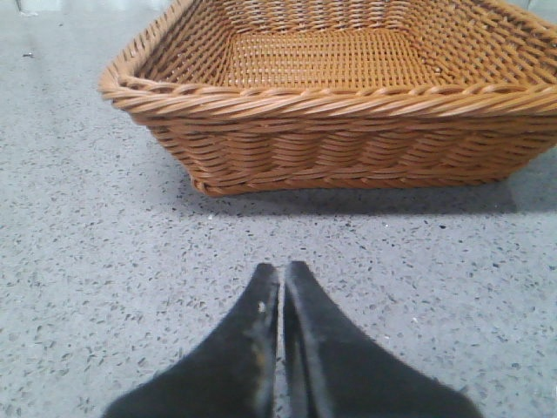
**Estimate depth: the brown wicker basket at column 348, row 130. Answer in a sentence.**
The estimated depth of the brown wicker basket at column 348, row 130 from the camera is 0.184 meters.

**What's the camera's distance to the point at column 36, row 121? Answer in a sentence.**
The point at column 36, row 121 appears at a camera distance of 0.311 meters.

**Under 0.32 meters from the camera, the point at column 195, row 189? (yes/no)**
yes

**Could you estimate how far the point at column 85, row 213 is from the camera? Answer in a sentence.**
The range from the camera to the point at column 85, row 213 is 0.220 meters.

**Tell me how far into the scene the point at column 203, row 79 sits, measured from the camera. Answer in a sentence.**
The camera depth at the point at column 203, row 79 is 0.303 meters.

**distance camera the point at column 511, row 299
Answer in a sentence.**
The point at column 511, row 299 lies at roughly 0.172 meters from the camera.

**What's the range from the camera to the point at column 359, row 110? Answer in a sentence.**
Measured from the camera, the point at column 359, row 110 is 0.169 meters away.

